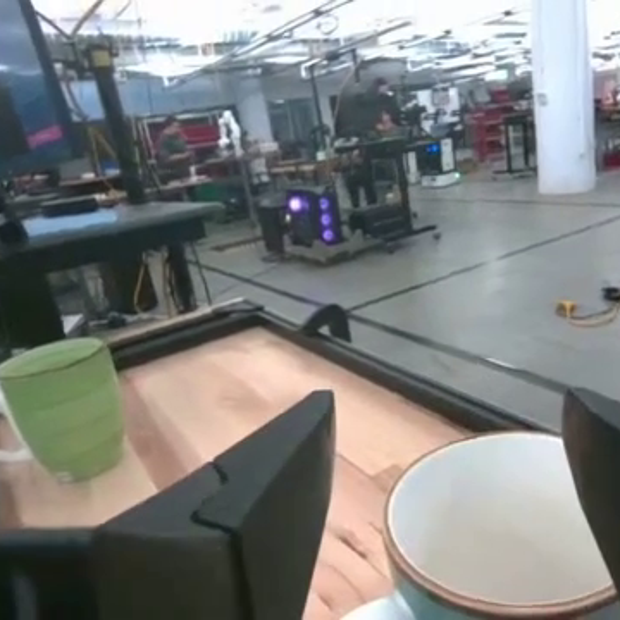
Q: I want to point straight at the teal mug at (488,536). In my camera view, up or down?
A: Down.
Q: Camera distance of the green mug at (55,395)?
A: 43.8 centimeters.
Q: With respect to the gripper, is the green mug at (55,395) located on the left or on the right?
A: Left.
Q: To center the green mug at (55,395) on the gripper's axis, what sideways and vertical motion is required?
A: Left 27.9 centimeters; down 15.9 centimeters.
